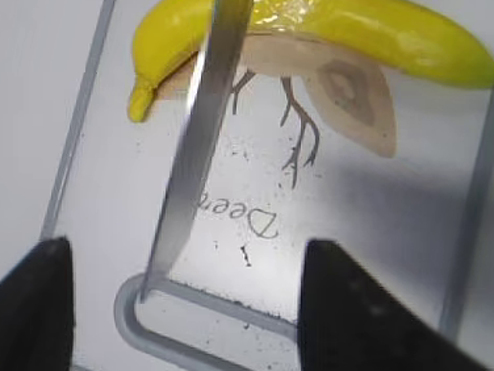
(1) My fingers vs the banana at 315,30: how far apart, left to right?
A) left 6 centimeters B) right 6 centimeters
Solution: B
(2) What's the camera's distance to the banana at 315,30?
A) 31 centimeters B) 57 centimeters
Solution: A
